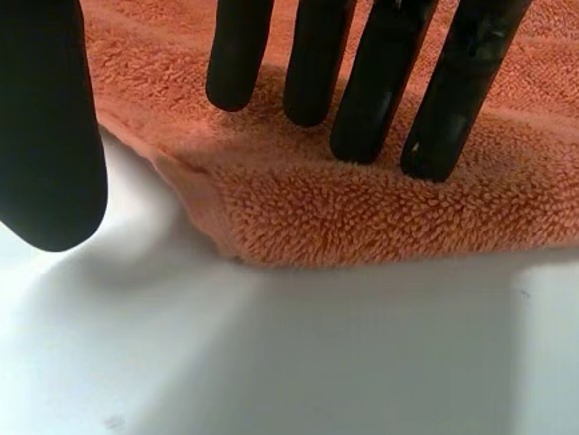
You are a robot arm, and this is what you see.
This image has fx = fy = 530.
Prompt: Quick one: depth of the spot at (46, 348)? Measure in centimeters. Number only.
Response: 15.1

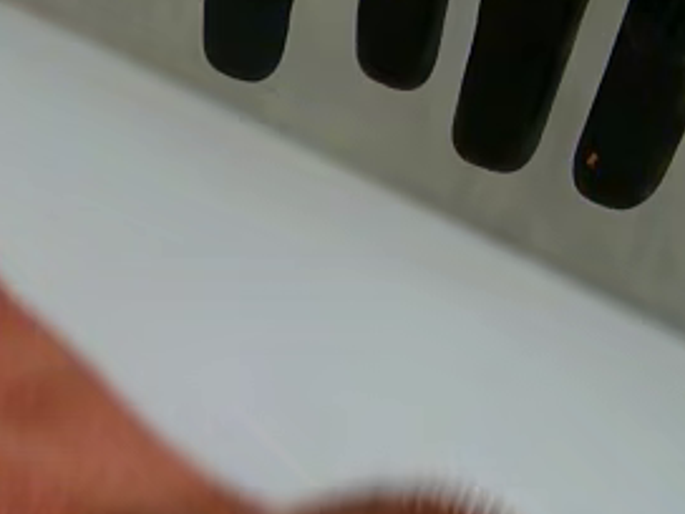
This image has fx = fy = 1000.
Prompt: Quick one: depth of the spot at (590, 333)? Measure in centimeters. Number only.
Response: 66.7

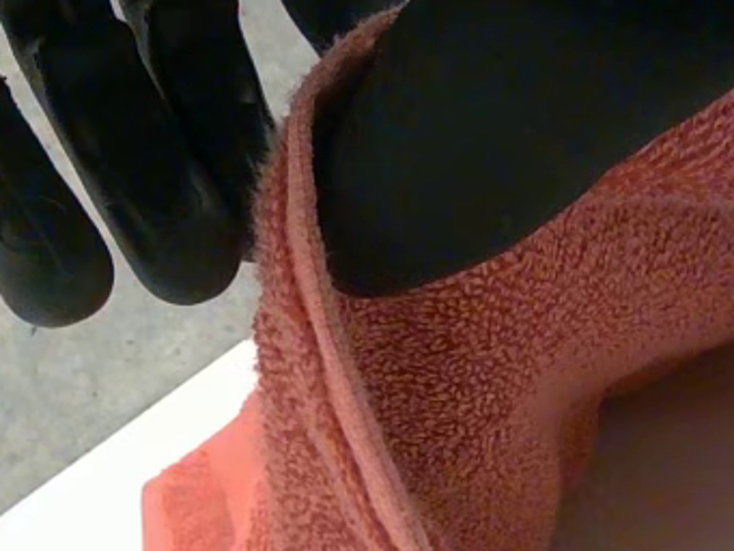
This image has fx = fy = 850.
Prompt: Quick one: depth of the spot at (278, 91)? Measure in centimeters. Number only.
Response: 66.6

